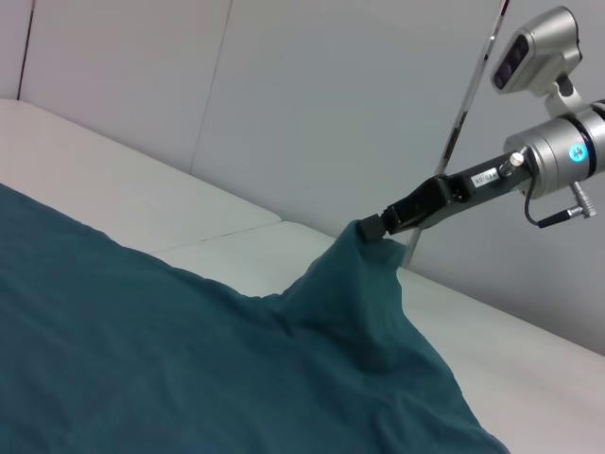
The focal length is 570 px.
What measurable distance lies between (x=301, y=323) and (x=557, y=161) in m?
0.25

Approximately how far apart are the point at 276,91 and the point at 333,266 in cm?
45.4

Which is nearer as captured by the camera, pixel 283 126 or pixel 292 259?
pixel 292 259

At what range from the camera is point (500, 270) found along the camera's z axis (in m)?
0.78

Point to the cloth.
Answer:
(143, 330)

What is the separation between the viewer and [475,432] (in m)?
0.42

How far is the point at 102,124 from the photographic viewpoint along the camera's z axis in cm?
101.5

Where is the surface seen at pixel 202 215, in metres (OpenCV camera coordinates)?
(-0.125, -0.021, 0.769)

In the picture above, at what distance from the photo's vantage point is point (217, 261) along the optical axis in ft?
2.05

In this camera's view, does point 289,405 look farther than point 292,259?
No

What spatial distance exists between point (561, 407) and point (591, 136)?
24.9cm

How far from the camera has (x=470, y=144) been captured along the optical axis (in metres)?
0.77

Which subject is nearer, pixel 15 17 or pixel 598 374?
pixel 598 374

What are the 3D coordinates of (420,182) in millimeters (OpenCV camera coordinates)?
(173, -68, 806)

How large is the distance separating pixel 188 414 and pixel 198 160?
2.103 feet

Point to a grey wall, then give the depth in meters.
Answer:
[330, 84], 0.836 meters

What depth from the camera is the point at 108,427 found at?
326mm

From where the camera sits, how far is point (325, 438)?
376mm

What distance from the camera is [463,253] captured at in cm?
79.8
